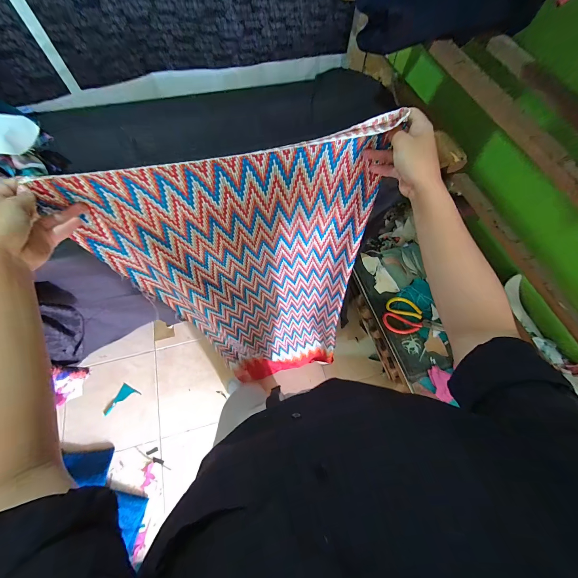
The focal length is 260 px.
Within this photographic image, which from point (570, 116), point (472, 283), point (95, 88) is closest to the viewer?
point (472, 283)

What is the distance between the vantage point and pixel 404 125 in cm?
34.8

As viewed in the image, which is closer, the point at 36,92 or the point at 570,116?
the point at 570,116

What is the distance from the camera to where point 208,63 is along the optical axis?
0.850 metres

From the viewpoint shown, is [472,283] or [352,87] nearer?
[472,283]

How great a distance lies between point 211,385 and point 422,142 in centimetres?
127.3

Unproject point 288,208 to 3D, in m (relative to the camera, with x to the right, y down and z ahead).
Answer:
(0.000, -0.143, 0.450)

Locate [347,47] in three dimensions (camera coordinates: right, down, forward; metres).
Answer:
(0.208, -0.859, 0.910)

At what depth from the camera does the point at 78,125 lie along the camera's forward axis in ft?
2.051

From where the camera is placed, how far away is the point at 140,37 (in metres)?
0.763

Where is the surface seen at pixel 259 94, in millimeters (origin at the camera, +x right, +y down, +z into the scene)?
(-88, -571, 748)

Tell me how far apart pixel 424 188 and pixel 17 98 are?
1.149 meters

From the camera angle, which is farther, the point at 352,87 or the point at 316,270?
the point at 352,87

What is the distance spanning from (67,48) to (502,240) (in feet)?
4.213

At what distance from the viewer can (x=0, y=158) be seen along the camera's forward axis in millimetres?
510

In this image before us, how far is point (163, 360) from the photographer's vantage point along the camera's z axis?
4.264 feet

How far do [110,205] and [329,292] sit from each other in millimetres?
576

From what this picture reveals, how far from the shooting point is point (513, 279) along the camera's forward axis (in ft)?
2.608

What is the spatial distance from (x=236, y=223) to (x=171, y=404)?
3.651ft

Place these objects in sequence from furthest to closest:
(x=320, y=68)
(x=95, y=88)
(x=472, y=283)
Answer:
(x=320, y=68)
(x=95, y=88)
(x=472, y=283)

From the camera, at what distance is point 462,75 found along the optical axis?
1.649 ft

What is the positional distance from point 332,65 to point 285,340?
1.068m

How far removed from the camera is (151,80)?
852 millimetres
